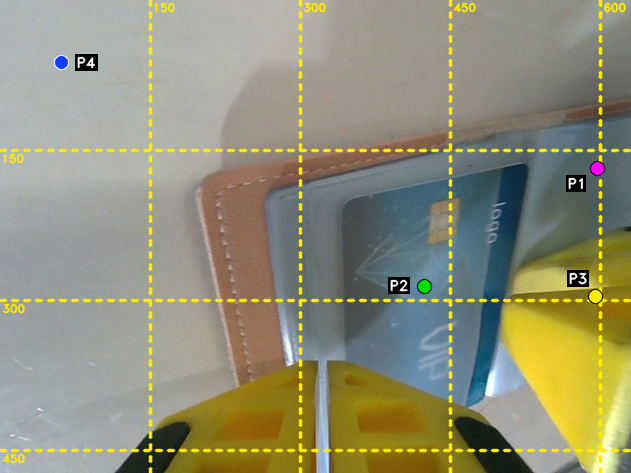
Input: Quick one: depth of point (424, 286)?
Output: About 10.1 cm
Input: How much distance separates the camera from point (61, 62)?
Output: About 6.1 cm
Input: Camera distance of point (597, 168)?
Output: About 11.7 cm
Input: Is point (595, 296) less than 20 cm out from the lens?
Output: Yes
